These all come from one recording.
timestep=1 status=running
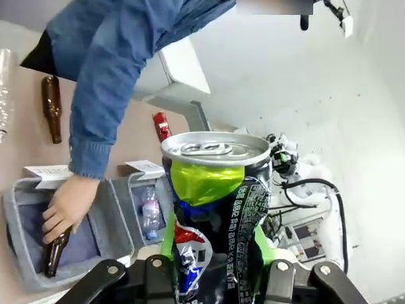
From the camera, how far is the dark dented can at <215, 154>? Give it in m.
0.12 m.
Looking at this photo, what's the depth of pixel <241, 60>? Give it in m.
3.60 m.
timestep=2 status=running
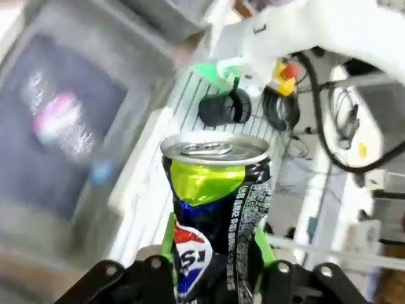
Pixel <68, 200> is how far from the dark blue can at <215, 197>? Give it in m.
0.31 m.
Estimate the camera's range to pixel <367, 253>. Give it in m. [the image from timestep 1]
3.22 m.
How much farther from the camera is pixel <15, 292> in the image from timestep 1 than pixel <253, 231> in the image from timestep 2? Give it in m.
0.32 m.
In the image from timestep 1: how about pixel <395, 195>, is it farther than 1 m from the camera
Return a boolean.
True
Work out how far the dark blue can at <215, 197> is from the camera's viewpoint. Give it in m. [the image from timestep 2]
0.11 m.
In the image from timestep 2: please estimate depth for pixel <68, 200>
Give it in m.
0.35 m.
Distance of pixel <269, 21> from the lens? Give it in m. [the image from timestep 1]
2.94 m.
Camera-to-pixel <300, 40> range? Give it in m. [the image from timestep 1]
3.35 m.
